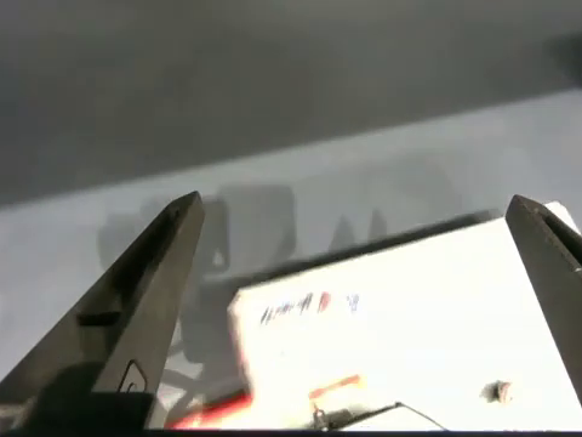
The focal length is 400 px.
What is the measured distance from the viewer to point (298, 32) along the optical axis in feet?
1.075

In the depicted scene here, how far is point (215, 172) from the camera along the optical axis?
0.266m

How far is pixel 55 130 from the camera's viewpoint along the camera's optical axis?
26.6cm

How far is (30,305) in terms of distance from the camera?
0.730 ft

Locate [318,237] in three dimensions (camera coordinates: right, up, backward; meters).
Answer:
(0.018, -0.012, -0.254)

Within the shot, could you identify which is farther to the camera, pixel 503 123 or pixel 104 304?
pixel 503 123

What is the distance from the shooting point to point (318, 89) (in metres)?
0.305

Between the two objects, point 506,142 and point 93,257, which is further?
point 506,142

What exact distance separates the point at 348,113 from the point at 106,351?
0.843 feet

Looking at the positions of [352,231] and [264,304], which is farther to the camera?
[352,231]

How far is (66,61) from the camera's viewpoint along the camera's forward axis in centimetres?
28.8

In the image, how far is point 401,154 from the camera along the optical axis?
287 millimetres

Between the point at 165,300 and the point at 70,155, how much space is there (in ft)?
0.654

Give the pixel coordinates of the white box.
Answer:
(400, 328)

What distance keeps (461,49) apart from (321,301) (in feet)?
0.918

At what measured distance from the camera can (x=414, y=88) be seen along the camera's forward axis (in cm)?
31.6

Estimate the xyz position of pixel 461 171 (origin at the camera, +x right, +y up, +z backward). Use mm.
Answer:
(126, 34, -286)

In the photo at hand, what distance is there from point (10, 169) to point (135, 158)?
6.8 centimetres
